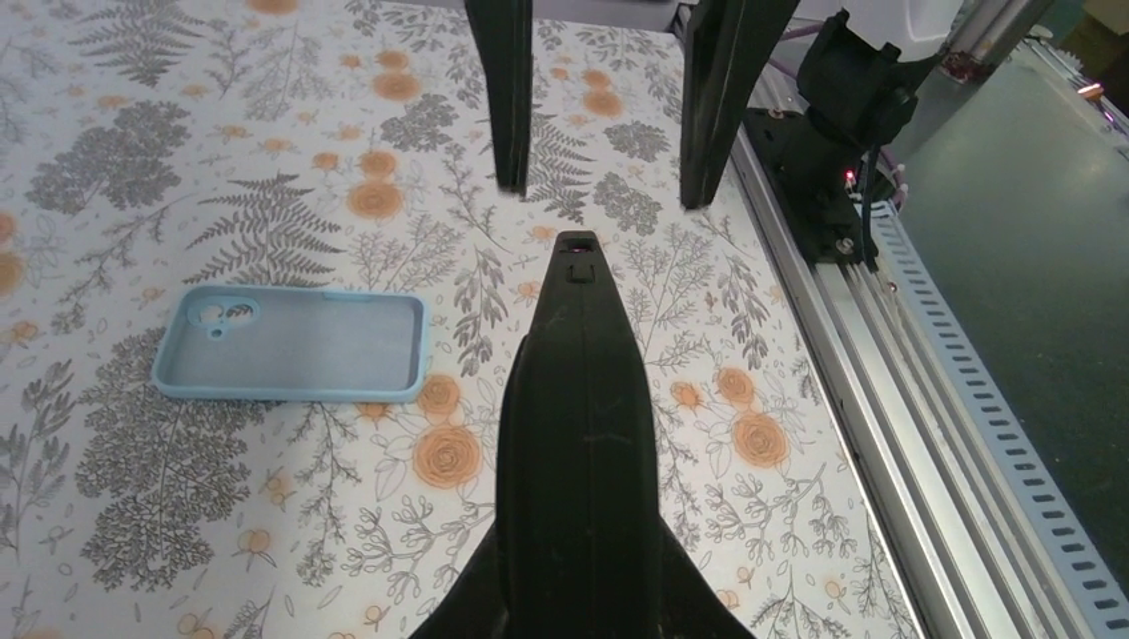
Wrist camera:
Input: The phone case seen at [286, 346]: how long? Give it in millimetres.
Output: 155 mm
